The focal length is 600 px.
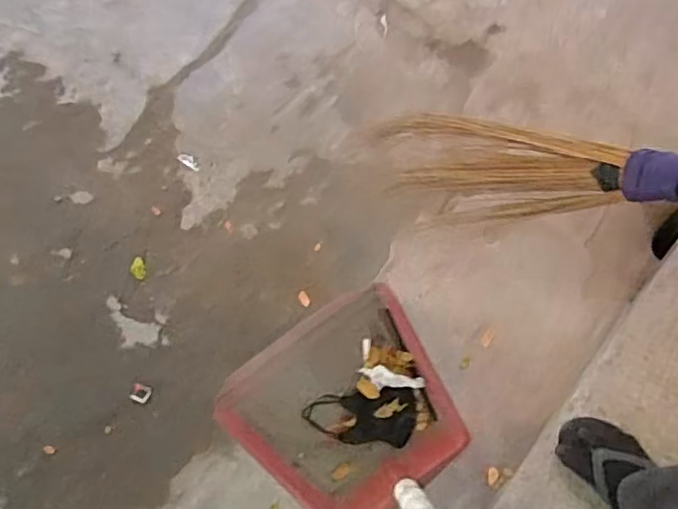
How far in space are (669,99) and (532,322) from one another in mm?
594

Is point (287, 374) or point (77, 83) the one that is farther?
point (77, 83)

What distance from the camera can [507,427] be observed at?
3.486 feet

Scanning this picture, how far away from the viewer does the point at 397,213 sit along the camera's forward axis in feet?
3.879

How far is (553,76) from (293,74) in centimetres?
56.1

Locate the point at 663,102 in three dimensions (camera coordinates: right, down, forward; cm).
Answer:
(69.8, -32.7, 130.0)

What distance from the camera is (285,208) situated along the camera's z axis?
1.212m

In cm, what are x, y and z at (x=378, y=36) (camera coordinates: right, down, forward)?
(8.6, -47.5, 131.7)

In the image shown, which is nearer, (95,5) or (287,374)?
(287,374)

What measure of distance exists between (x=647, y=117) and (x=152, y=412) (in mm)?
1176

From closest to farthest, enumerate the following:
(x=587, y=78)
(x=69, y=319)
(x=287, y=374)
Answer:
1. (x=287, y=374)
2. (x=69, y=319)
3. (x=587, y=78)

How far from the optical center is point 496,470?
1.044 meters

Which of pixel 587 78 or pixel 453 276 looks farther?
pixel 587 78

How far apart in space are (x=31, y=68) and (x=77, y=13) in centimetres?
16.7

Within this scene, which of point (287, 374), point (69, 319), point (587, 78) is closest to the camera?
point (287, 374)

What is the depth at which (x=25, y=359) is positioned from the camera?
1.126m

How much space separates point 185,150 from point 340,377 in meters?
0.662

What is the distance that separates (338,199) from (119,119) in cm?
50.0

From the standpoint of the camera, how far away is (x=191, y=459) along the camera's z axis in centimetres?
105.7

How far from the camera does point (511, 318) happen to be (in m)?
1.153

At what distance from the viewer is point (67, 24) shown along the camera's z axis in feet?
4.466

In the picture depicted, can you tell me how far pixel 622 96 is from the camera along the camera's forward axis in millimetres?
1303

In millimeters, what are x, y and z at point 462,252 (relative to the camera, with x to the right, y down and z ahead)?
(241, -4, 1176)
